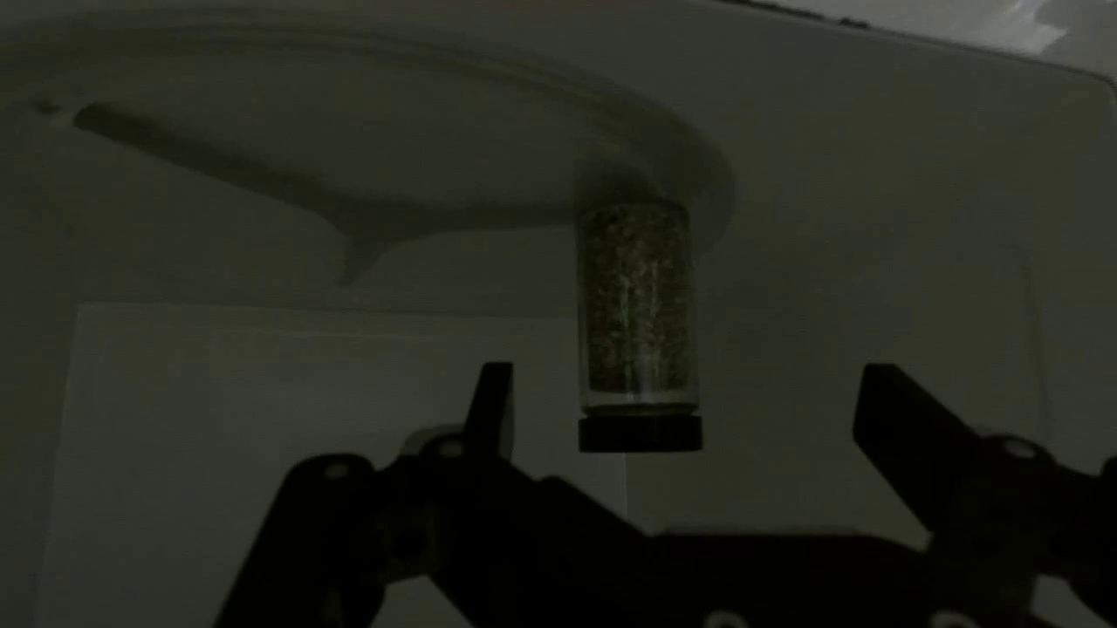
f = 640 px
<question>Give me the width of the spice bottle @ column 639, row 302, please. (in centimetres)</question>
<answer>4.0 cm.</answer>
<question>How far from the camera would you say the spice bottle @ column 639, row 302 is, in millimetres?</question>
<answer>219 mm.</answer>
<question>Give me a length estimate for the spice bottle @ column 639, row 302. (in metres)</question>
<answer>0.084 m.</answer>
